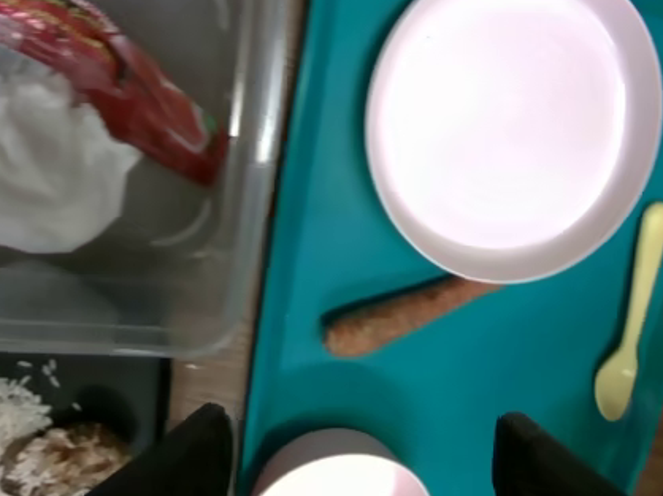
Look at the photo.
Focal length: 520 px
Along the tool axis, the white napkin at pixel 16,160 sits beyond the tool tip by 0.144 meters.
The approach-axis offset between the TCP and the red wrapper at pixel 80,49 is 0.184 meters.
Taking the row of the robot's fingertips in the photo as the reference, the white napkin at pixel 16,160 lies above it.
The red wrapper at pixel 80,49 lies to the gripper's left.
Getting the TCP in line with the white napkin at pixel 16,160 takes 0.150 meters left and 0.010 meters up.
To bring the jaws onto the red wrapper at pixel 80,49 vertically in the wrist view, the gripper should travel 0.051 meters up.
